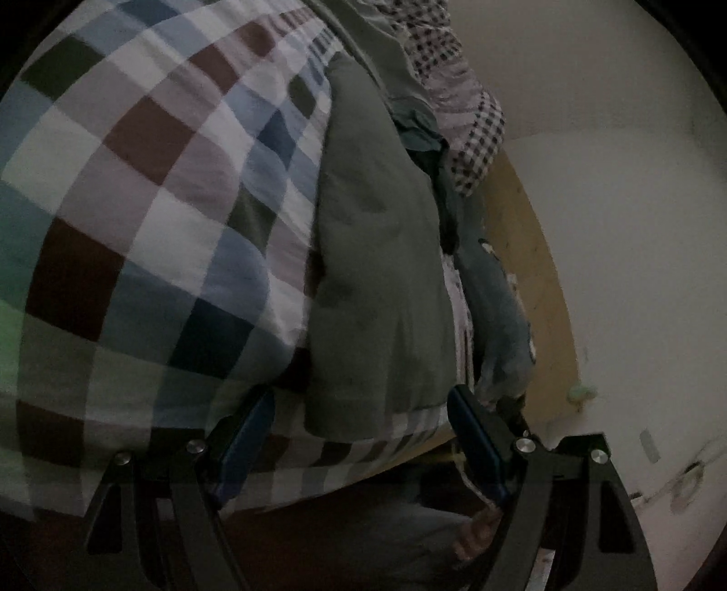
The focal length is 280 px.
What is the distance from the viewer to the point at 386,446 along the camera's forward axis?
198mm

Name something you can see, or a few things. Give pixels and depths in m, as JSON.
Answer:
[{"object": "grey-green garment", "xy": [376, 272], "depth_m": 0.146}]

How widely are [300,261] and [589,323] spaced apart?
3.937ft

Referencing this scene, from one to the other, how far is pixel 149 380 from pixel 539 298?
117.9cm

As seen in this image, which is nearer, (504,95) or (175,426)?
(175,426)

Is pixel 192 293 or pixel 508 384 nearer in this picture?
pixel 192 293

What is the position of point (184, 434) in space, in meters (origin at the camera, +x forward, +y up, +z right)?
(0.079, -0.041, -0.061)

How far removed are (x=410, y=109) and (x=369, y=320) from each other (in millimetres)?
552

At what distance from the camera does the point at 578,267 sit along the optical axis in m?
0.92

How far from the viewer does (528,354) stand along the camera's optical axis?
658 mm

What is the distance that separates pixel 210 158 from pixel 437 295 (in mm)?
229

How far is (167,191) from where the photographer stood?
0.07 m

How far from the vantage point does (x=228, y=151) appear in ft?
0.27

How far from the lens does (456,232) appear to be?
0.56 m

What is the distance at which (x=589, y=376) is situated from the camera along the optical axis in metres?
0.80

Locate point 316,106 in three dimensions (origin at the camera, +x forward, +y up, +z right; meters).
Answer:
(0.141, 0.133, -0.026)

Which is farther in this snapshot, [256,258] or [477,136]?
[477,136]

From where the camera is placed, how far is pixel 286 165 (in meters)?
0.12
